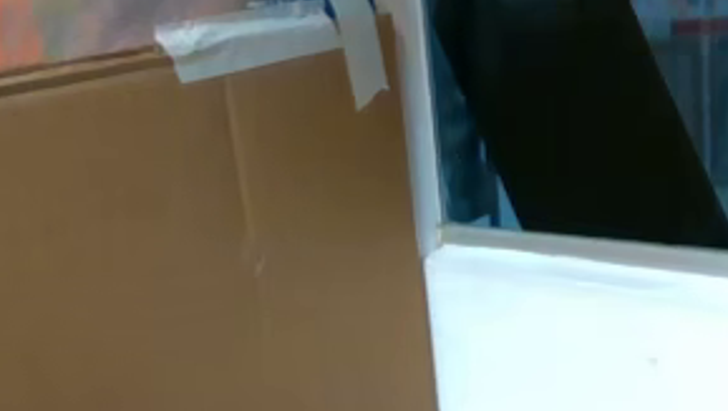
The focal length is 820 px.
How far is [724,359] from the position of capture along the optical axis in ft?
2.248

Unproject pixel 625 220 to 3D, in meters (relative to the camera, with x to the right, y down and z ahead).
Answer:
(0.234, 0.014, 0.749)

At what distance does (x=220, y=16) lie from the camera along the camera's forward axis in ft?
2.118

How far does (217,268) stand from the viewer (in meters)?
0.649

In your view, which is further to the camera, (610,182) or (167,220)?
(610,182)

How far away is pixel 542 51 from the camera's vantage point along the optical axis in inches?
30.03

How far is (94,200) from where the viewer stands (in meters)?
0.567

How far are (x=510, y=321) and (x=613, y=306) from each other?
0.109 m

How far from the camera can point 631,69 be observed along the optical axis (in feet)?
2.338

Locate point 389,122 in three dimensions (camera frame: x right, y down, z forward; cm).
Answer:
(2.3, -7.9, 79.5)

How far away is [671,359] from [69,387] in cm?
49.4

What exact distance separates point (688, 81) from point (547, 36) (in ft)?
0.440

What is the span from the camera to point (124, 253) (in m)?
0.588

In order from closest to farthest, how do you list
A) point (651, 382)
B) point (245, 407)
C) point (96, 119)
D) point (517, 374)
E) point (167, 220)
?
point (96, 119)
point (167, 220)
point (245, 407)
point (651, 382)
point (517, 374)

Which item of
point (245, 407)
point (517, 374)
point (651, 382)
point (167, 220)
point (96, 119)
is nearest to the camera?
point (96, 119)

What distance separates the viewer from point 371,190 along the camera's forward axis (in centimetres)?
78.1

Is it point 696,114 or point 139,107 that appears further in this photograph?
point 696,114

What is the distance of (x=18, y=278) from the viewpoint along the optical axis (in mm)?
529

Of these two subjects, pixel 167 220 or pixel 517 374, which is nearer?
pixel 167 220

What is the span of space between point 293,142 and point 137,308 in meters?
0.199

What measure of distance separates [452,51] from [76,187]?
1.372 feet

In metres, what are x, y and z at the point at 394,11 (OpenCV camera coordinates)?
(0.027, -0.185, 0.792)

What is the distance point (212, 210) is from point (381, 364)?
0.259 metres
